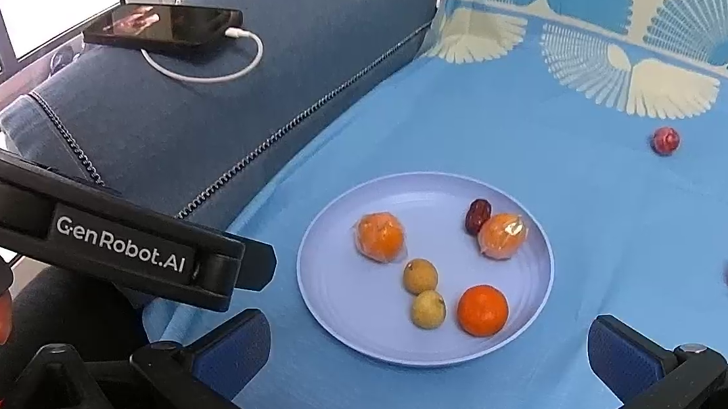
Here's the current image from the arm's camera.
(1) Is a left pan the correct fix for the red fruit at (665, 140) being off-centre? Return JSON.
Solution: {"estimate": "no"}
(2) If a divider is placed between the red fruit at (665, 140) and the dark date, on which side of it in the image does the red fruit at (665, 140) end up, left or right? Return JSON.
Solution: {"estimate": "right"}
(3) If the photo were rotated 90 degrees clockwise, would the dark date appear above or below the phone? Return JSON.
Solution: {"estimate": "below"}
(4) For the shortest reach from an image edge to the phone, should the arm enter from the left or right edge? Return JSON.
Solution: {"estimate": "left"}
